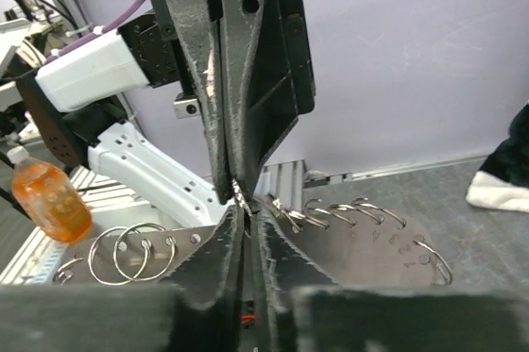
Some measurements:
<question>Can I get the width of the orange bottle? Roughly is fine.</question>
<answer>approx. 92 millimeters</answer>
